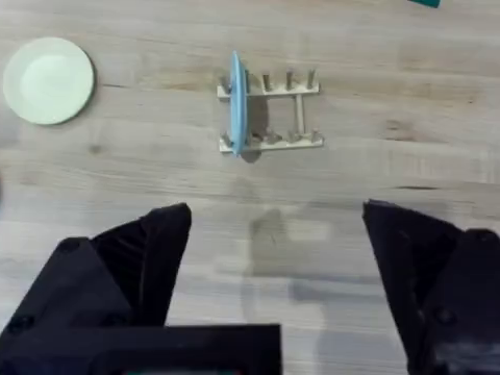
The cream plate is approximately 11.6 cm in width.
The cream plate has a depth from the camera of 49.0 cm.
